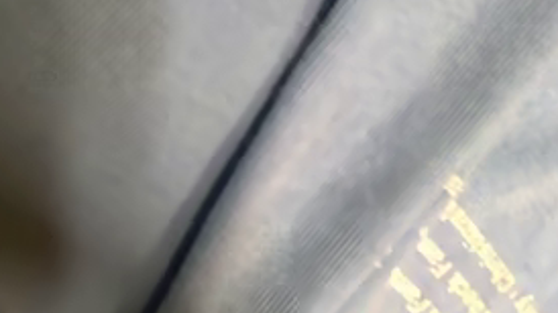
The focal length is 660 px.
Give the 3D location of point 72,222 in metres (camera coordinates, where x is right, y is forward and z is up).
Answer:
(-0.031, 0.094, -0.010)

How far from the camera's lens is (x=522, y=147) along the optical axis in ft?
0.454

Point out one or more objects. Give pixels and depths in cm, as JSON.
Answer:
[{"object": "T-shirt", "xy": [495, 98], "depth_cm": 12.5}]

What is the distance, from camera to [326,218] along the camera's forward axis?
0.386 ft

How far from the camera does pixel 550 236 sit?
15.4 cm

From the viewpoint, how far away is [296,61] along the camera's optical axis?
0.103 metres

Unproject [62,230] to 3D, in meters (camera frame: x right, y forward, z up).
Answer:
(-0.032, 0.094, -0.011)

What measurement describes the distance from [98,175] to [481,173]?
77mm

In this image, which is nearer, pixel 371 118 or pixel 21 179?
pixel 21 179

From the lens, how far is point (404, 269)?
0.135 meters

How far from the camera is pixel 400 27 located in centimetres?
11.0

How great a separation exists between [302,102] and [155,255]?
33 mm

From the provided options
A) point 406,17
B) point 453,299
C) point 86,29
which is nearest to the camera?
point 86,29

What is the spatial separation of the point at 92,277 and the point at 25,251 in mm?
12

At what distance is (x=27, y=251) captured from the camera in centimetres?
9.2

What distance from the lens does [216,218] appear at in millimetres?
106

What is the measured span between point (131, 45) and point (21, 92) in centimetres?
1.6

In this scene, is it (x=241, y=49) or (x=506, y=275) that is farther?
(x=506, y=275)
